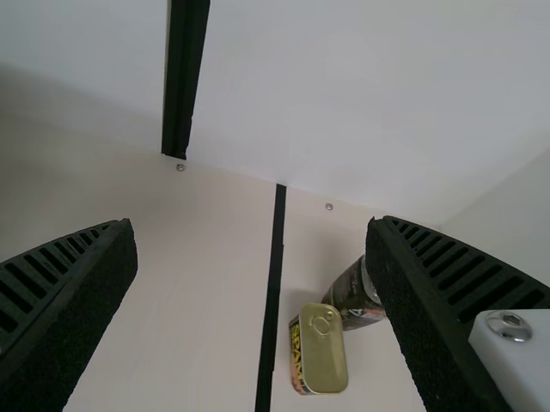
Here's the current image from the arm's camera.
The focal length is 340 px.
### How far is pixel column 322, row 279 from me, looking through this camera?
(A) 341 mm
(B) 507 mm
B

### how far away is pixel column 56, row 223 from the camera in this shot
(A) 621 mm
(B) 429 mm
B

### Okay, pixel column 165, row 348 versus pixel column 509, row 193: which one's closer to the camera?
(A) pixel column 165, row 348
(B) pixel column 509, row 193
A

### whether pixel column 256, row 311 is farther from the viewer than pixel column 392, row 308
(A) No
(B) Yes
B

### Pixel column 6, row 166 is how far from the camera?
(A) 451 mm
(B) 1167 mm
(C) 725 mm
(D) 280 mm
A

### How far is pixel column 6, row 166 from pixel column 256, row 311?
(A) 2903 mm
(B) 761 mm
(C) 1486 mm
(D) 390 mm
D

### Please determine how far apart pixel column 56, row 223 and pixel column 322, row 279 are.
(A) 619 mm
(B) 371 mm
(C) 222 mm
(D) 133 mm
B

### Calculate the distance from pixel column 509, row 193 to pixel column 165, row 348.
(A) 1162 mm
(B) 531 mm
B

